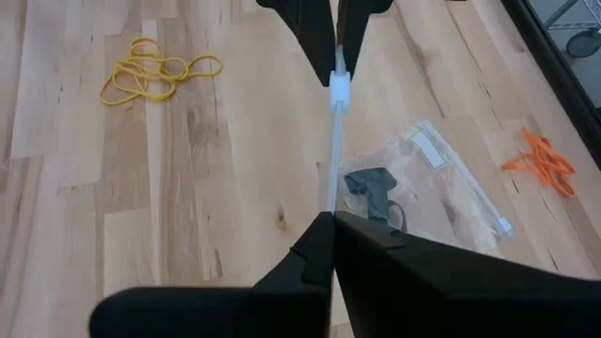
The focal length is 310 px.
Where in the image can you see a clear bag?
(423, 192)

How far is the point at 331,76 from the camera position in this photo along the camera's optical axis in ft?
0.419

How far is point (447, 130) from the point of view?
1.243 ft

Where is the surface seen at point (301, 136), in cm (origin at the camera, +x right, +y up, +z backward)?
(0.0, 3.9, -35.2)

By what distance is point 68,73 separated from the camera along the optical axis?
347 millimetres

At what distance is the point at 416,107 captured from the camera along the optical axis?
38.6 centimetres

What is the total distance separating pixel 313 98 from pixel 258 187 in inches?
5.16

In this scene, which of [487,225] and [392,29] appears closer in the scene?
[487,225]

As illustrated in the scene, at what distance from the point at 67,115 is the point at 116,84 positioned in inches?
2.44

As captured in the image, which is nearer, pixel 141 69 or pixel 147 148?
pixel 147 148

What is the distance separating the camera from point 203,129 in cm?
34.1

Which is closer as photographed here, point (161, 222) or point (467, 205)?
point (161, 222)

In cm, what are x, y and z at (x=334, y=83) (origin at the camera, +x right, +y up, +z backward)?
(1.4, 3.6, -12.6)

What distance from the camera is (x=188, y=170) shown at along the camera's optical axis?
32.2 centimetres

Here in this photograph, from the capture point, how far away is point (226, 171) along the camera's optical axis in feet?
1.073

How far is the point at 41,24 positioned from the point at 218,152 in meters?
0.275

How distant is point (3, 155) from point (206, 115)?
20.3 centimetres

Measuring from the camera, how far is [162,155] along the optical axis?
1.067 ft
